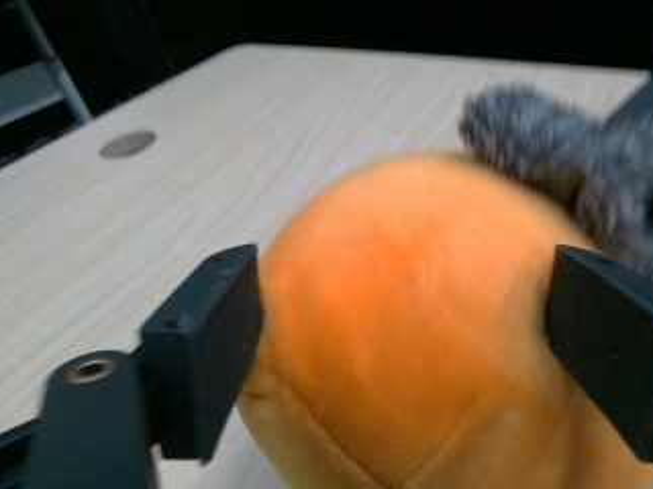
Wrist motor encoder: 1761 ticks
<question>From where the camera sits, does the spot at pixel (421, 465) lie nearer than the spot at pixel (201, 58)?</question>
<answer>Yes</answer>
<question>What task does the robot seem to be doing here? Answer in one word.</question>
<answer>Grasping</answer>
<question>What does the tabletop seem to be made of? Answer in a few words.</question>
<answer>Pale wood or wood-effect laminate</answer>
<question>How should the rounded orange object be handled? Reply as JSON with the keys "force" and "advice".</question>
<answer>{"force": "gentle", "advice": "Squeeze just enough to stop it slipping, since it will give under pressure."}</answer>
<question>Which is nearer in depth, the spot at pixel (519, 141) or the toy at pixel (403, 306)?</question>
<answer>The toy at pixel (403, 306)</answer>
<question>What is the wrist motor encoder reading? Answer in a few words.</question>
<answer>1761 ticks</answer>
